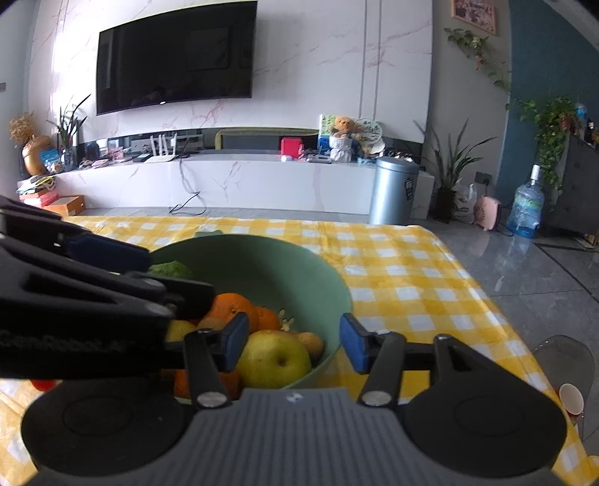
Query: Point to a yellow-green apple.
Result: (273, 359)
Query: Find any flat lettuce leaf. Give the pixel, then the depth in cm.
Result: No flat lettuce leaf in this image.
